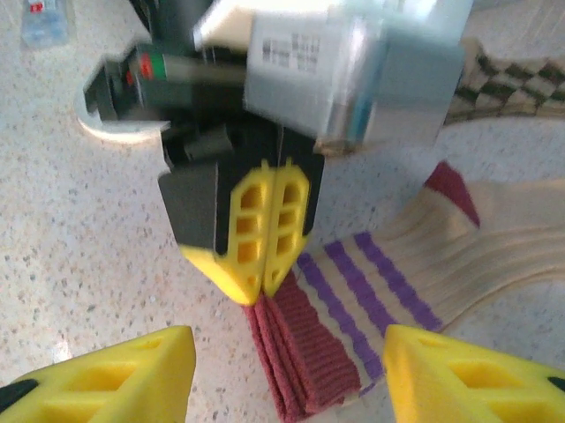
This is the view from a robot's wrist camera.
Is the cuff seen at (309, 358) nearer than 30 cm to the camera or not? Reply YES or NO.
YES
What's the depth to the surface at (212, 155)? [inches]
roughly 5.0 in
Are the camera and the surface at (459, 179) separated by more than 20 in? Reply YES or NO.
NO
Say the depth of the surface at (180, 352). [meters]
roughly 0.082 m
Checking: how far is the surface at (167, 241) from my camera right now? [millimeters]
roughly 231 mm
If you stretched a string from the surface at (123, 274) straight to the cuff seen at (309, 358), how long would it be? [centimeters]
roughly 13.1 cm
